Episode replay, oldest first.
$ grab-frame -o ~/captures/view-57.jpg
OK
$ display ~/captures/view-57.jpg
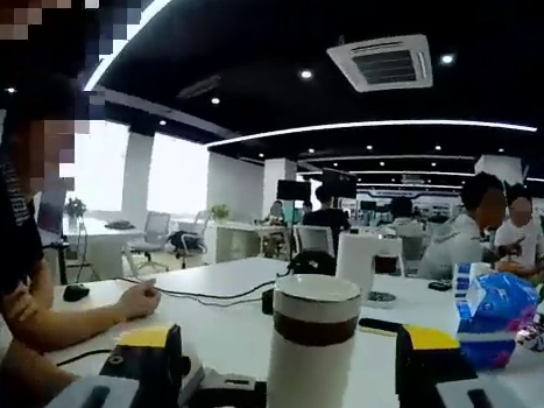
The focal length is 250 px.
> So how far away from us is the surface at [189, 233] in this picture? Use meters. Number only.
3.0
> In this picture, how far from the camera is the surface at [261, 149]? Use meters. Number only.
6.4
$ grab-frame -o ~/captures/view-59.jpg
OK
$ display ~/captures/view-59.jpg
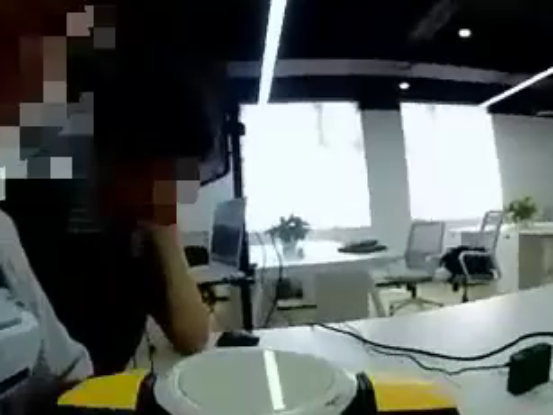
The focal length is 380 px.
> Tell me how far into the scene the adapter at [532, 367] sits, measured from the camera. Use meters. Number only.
0.4
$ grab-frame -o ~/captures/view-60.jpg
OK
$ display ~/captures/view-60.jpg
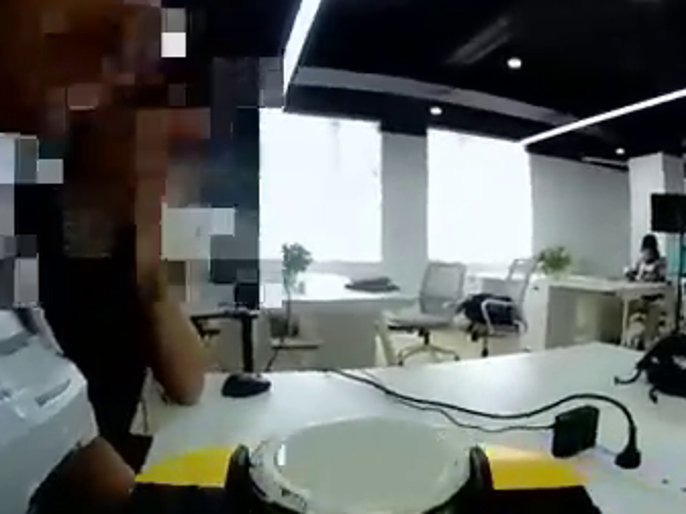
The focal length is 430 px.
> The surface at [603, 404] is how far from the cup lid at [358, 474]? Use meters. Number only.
0.8
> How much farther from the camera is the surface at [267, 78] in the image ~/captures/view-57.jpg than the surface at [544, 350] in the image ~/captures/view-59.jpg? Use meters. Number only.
2.9
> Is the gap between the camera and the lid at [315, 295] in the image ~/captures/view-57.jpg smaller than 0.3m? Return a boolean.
True
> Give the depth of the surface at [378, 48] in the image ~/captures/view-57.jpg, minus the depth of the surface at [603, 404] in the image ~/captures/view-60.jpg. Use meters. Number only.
1.2
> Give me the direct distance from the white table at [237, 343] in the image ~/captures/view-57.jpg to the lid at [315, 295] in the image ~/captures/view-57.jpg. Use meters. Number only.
0.4
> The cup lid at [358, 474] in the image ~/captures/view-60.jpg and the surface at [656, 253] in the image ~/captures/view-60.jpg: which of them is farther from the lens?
surface at [656, 253] in the image ~/captures/view-60.jpg
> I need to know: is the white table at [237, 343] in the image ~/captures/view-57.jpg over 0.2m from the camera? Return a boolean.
True
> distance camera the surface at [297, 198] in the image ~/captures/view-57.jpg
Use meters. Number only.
4.4
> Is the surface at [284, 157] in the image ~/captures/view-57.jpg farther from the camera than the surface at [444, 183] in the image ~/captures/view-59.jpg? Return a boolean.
True
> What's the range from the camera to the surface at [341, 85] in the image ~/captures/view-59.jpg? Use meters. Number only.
5.0
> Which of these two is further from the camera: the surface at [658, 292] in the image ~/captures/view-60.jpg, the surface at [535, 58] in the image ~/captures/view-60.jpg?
surface at [535, 58] in the image ~/captures/view-60.jpg
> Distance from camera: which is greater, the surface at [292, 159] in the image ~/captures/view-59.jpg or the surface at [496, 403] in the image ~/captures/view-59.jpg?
surface at [292, 159] in the image ~/captures/view-59.jpg
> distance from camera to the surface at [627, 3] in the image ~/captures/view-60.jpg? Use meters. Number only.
2.4
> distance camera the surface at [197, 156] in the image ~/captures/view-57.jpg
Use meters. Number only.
5.9
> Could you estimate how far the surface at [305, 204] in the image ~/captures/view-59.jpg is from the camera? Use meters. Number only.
4.9
